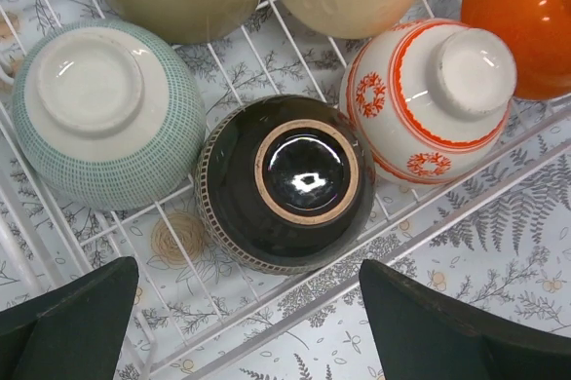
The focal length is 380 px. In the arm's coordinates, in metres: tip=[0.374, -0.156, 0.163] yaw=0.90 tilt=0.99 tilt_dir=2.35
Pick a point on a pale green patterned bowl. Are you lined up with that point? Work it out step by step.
Pale green patterned bowl: pixel (108, 111)
Going straight down, the gripper lands at: (216, 263)
Offset right in the image ≈ -0.063 m
Offset up in the image ≈ 0.073 m
Image right, in the arm's axes = (cos(yaw), sin(yaw)) = (cos(0.90), sin(0.90)) = (0.622, 0.783)
Image up, in the arm's axes = (-sin(yaw), cos(yaw)) = (-0.783, 0.622)
Move = offset right × image right + offset up × image up = -0.063 × (0.622, 0.783) + 0.073 × (-0.783, 0.622) = (-0.096, -0.004) m
Target = tip + move = (0.374, -0.156) + (-0.096, -0.004) = (0.278, -0.160) m
Distance to move = √((-0.096)² + (-0.004)²) = 0.096 m
Lined up (within 0.02 m)? 0.096 ≥ 0.02, so no
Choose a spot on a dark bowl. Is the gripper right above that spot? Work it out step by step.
Dark bowl: pixel (285, 178)
Going straight down, the gripper lands at: (216, 263)
Offset right in the image ≈ 0.023 m
Offset up in the image ≈ 0.042 m
Image right, in the arm's axes = (cos(yaw), sin(yaw)) = (cos(0.90), sin(0.90)) = (0.622, 0.783)
Image up, in the arm's axes = (-sin(yaw), cos(yaw)) = (-0.783, 0.622)
Move = offset right × image right + offset up × image up = 0.023 × (0.622, 0.783) + 0.042 × (-0.783, 0.622) = (-0.019, 0.044) m
Target = tip + move = (0.374, -0.156) + (-0.019, 0.044) = (0.355, -0.112) m
Distance to move = √((-0.019)² + 0.044²) = 0.048 m
Lined up (within 0.02 m)? 0.048 ≥ 0.02, so no
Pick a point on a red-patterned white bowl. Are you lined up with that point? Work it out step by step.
Red-patterned white bowl: pixel (429, 87)
Going straight down, the gripper lands at: (216, 263)
Offset right in the image ≈ 0.105 m
Offset up in the image ≈ 0.098 m
Image right, in the arm's axes = (cos(yaw), sin(yaw)) = (cos(0.90), sin(0.90)) = (0.622, 0.783)
Image up, in the arm's axes = (-sin(yaw), cos(yaw)) = (-0.783, 0.622)
Move = offset right × image right + offset up × image up = 0.105 × (0.622, 0.783) + 0.098 × (-0.783, 0.622) = (-0.011, 0.143) m
Target = tip + move = (0.374, -0.156) + (-0.011, 0.143) = (0.363, -0.013) m
Distance to move = √((-0.011)² + 0.143²) = 0.143 m
Lined up (within 0.02 m)? 0.143 ≥ 0.02, so no
